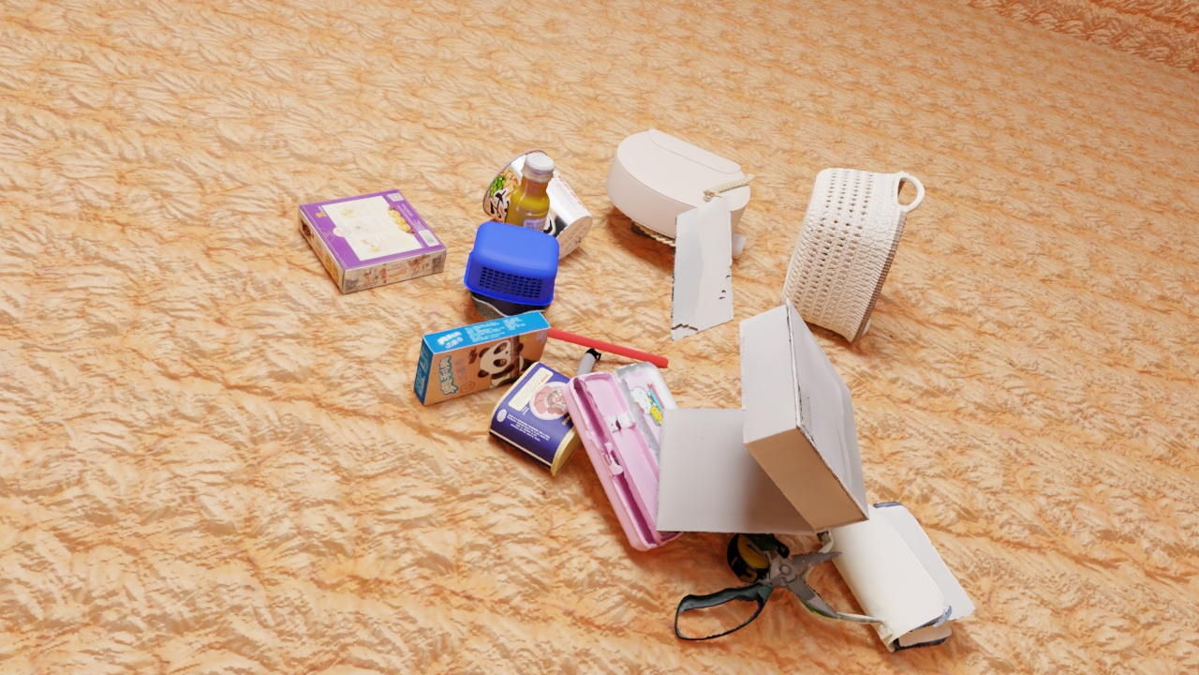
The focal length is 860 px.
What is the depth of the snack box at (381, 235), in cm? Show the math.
Edge pixels: (299, 207), (443, 269)
True size ≈ 20.8 cm
Size in the image = √((443 − 299)² + (269 − 207)²) = 157 px
Distance = focal length × true size / size in the image = 860 × 20.8 / 157 = 113.9 cm
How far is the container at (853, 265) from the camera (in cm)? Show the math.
Edge pixels: (900, 172), (832, 332)
True size ≈ 25.2 cm
Size in the image = √((900 − 832)² + (332 − 172)²) = 174 px
Distance = focal length × true size / size in the image = 860 × 25.2 / 174 = 124.6 cm
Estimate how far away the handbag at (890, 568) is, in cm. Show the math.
Edge pixels: (868, 507), (950, 633)
True size ≈ 16.1 cm
Size in the image = √((950 − 868)² + (633 − 507)²) = 150 px
Distance = focal length × true size / size in the image = 860 × 16.1 / 150 = 92.3 cm
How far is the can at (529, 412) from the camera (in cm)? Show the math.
Edge pixels: (502, 395), (578, 445)
True size ≈ 10.4 cm
Size in the image = √((578 − 502)² + (445 − 395)²) = 91 px
Distance = focal length × true size / size in the image = 860 × 10.4 / 91 = 98.3 cm
